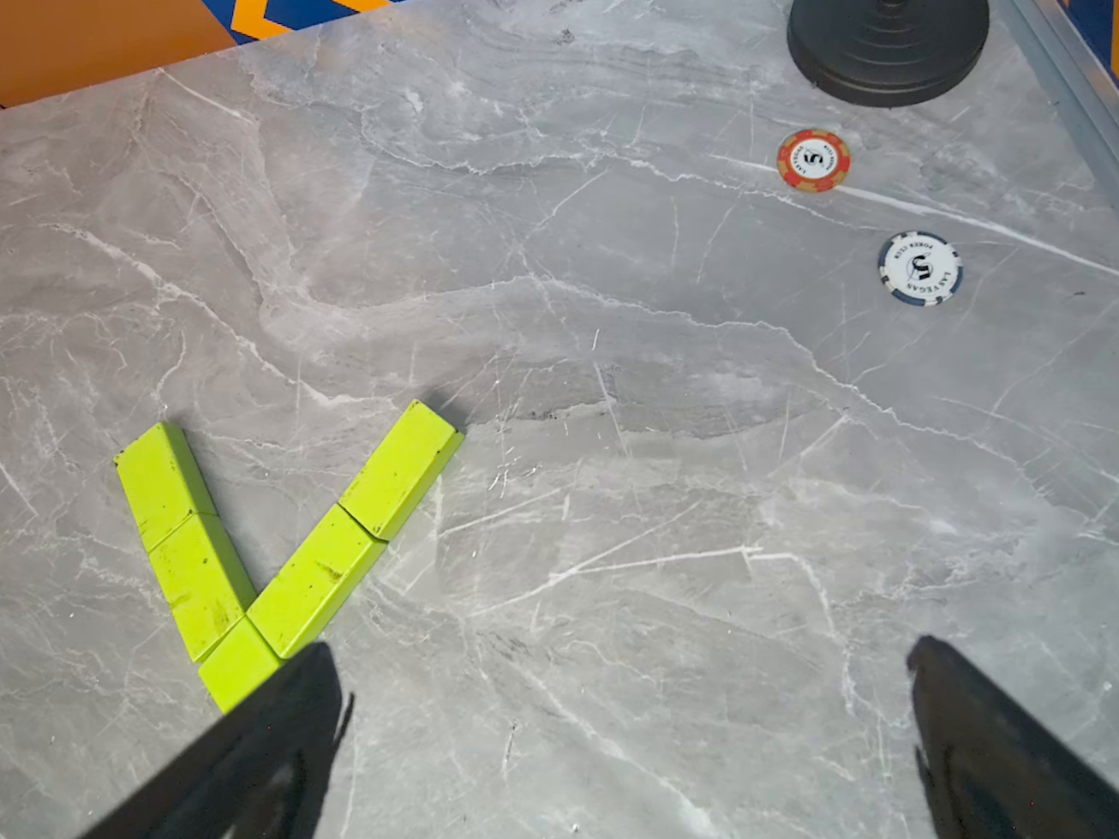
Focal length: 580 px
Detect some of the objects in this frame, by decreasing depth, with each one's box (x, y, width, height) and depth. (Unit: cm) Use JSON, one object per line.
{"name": "red poker chip", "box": [777, 129, 74, 64], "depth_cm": 33.5}
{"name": "lime green block", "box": [116, 423, 102, 129], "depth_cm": 30.7}
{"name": "white poker chip", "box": [879, 231, 84, 75], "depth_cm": 29.9}
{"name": "lime green block", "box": [339, 401, 125, 140], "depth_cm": 28.8}
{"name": "lime green block", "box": [149, 514, 105, 149], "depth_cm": 28.3}
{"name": "lime green block", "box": [248, 506, 139, 153], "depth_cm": 27.0}
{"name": "lime green block", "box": [199, 619, 84, 94], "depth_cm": 26.6}

